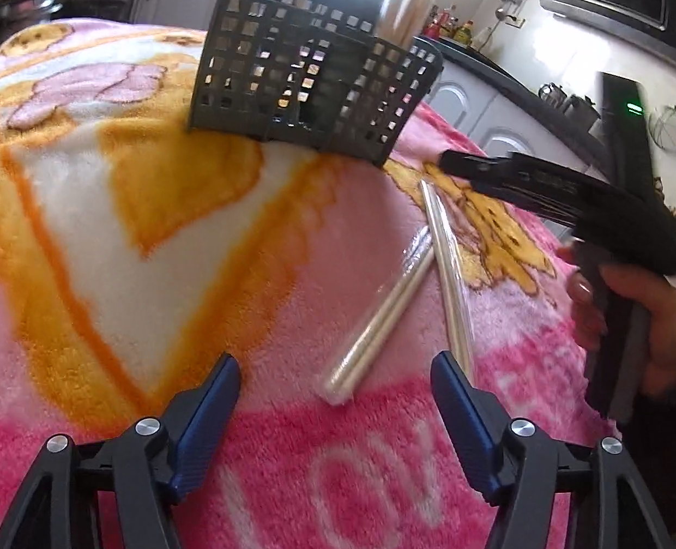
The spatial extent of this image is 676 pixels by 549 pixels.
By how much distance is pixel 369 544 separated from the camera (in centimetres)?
8.8

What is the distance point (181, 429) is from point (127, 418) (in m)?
0.03

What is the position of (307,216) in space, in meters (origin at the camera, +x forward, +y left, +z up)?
(0.193, 0.018, 0.033)

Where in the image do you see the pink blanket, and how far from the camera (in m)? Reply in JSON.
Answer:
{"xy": [57, 287], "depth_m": 0.099}

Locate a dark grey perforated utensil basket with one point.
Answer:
(309,84)

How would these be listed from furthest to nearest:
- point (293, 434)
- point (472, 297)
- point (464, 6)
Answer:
point (464, 6)
point (472, 297)
point (293, 434)

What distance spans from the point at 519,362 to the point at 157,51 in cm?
49.7

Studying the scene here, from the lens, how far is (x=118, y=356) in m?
0.10

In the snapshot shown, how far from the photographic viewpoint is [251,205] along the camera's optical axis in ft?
0.59

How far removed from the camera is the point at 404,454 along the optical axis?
0.12 meters

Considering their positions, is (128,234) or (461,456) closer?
(461,456)

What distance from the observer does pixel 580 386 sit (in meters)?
0.20

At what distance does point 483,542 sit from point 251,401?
117 millimetres

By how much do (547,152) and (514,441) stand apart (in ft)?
2.54

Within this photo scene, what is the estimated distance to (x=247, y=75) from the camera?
0.19 m

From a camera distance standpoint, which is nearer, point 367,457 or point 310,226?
point 367,457

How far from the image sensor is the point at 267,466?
9.6 cm

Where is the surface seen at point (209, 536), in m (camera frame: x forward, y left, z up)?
(0.072, 0.038, -0.078)

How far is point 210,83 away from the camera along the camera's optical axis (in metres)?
0.19
